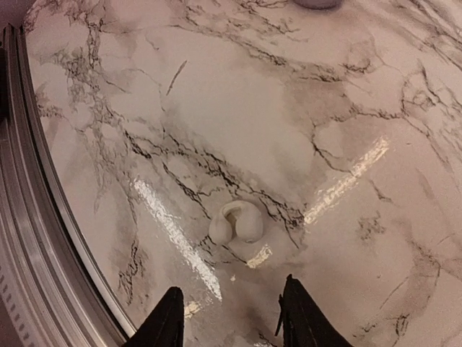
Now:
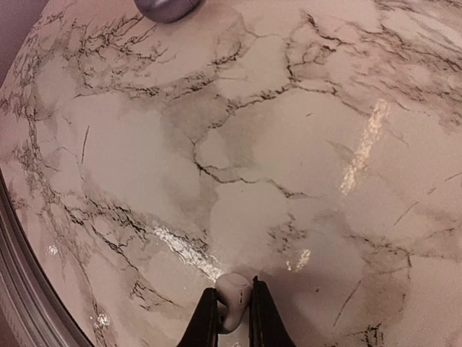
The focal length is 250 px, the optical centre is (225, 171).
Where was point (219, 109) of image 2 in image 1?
[343, 107]
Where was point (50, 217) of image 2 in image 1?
[98, 138]
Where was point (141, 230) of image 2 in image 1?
[234, 185]
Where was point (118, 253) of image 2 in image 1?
[194, 200]
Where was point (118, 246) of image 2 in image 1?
[197, 193]
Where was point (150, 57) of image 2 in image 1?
[279, 28]
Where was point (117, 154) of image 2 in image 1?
[222, 102]
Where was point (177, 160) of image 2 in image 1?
[294, 133]
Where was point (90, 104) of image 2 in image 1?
[192, 40]
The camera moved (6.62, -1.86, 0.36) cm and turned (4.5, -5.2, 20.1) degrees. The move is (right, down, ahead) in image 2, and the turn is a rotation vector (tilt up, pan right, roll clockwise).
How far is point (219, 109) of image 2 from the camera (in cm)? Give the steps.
Match in image 1: (343, 107)
Lens distortion: too large to triangulate
Depth by eye: about 12.1 cm
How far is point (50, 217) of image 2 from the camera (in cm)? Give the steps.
Match in image 1: (98, 138)
Lens distortion: too large to triangulate
Depth by eye: about 17.0 cm
